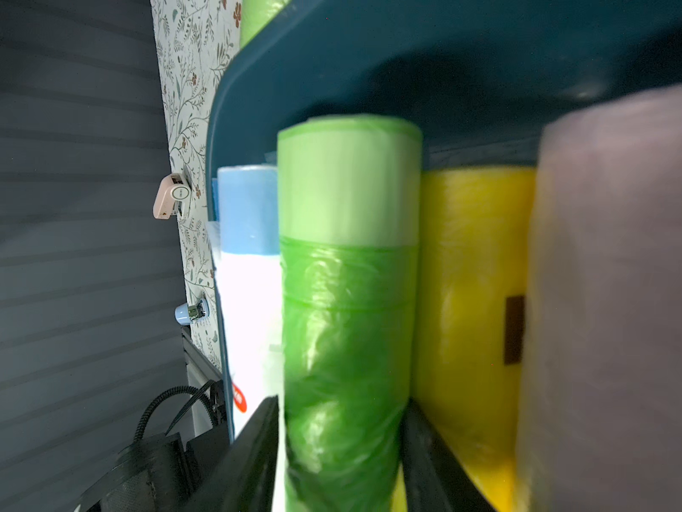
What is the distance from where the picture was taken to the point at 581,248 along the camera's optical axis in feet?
0.190

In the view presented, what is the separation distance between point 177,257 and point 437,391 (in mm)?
599

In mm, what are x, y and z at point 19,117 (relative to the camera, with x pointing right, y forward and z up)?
(-467, 413, 187)

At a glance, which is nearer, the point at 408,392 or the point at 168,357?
the point at 408,392

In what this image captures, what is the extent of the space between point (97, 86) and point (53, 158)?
0.425ft

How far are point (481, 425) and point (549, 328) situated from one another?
36 millimetres

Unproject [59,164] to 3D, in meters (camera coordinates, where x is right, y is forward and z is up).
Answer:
(-0.440, 0.445, 0.133)

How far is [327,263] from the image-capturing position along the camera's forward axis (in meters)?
0.065

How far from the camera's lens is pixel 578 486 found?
0.062 metres

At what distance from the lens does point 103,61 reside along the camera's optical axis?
0.468 m

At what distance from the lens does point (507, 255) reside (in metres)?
0.077

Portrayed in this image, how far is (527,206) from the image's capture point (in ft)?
0.243

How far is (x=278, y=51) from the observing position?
91 mm

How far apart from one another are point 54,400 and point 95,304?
14.9 centimetres

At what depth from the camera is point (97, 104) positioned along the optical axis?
1.538 feet

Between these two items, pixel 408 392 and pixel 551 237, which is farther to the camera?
pixel 408 392

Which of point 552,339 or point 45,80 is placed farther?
point 45,80
